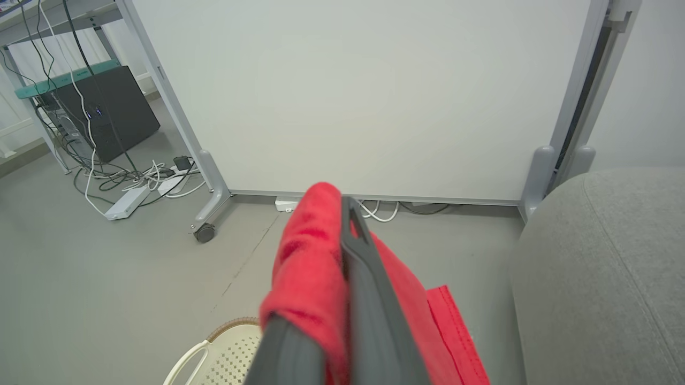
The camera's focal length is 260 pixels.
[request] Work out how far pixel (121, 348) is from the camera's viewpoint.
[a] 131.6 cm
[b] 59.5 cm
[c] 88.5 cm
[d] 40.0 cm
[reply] b
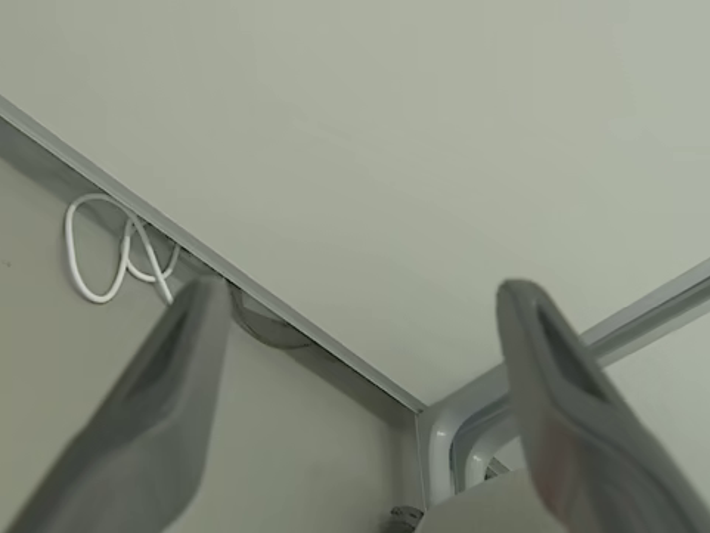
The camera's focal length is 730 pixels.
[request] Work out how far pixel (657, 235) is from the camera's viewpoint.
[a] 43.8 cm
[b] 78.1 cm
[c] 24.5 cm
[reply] b
